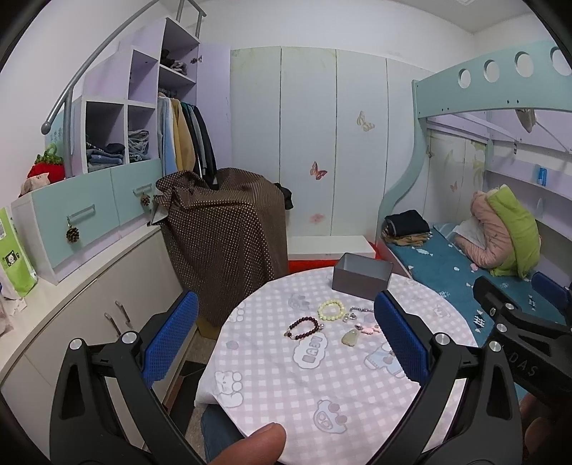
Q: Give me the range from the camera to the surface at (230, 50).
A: 3.9 feet
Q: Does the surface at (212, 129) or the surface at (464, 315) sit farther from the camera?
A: the surface at (212, 129)
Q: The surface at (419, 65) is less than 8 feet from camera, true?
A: yes
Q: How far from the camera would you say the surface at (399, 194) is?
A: 5.0 feet
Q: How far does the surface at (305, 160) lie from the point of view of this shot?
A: 4.9 feet
